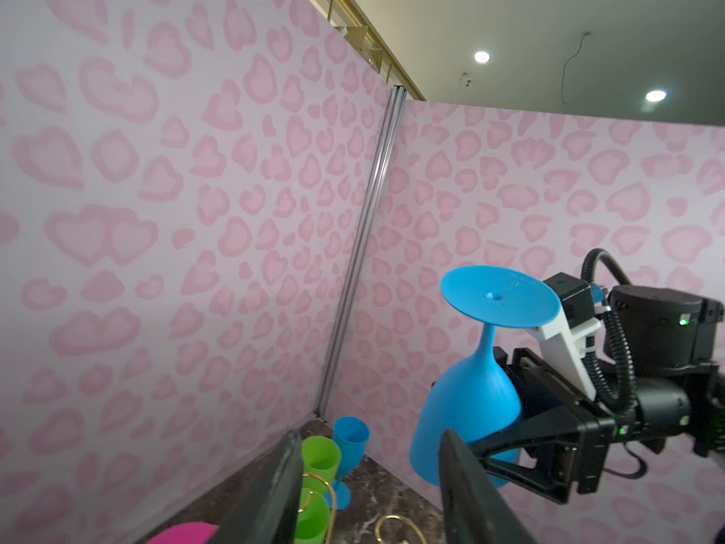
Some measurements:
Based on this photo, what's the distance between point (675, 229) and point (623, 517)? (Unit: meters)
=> Roughly 0.576 meters
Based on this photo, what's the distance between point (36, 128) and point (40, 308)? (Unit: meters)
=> Roughly 0.196 meters
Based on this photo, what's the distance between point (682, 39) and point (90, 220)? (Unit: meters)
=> Roughly 2.904 meters
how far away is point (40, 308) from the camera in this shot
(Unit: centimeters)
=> Roughly 38.0 centimeters
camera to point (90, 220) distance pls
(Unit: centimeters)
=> Roughly 39.8 centimeters
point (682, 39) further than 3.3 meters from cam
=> No
